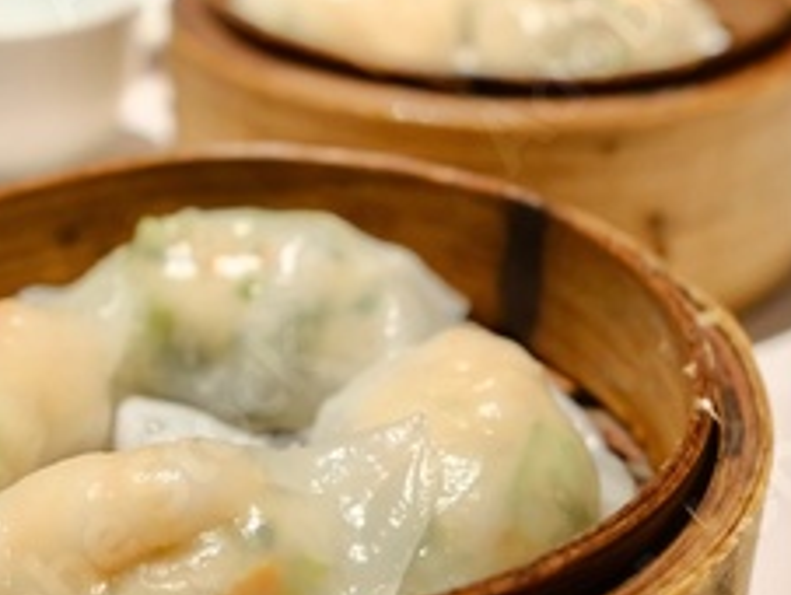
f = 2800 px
How far would I have to move to get from the bamboo steamer basket located at [554, 141] to the steamed dumpling located at [257, 309] in a straight line? 9.4 cm
Quick one: depth of the bamboo steamer basket located at [554, 141]? 58.6 cm
Is the translucent dumpling wrapper located at [190, 537] further away from the camera than the steamed dumpling located at [257, 309]? Reply YES or NO. NO
